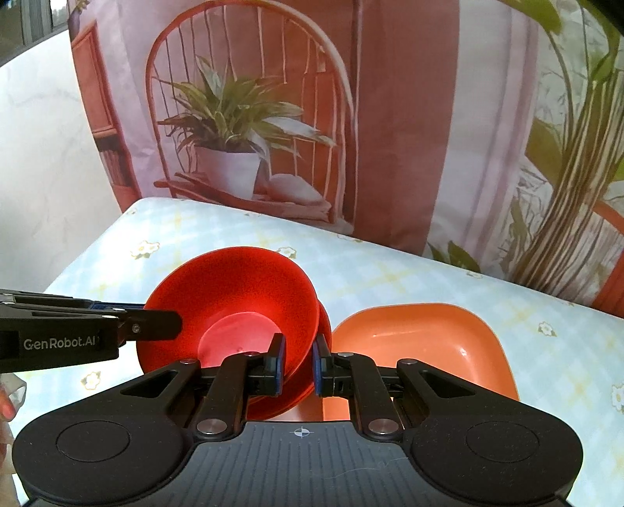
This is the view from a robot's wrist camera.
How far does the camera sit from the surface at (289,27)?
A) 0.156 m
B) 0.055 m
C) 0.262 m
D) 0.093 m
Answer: C) 0.262 m
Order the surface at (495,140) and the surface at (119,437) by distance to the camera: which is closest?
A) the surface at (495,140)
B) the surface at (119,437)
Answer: B) the surface at (119,437)
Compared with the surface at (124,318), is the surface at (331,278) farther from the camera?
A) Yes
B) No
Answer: A) Yes
